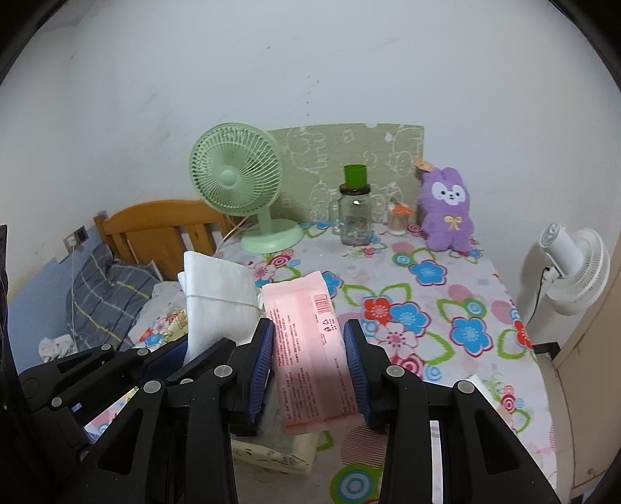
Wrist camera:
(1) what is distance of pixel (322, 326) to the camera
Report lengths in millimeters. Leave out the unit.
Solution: 121
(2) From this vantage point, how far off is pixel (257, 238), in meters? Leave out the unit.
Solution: 0.62
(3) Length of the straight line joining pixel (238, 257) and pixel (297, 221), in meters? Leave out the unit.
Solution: 0.23
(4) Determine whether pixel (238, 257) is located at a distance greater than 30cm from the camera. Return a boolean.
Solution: True
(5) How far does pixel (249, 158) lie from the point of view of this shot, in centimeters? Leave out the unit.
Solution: 42
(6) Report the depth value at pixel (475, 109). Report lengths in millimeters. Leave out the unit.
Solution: 408
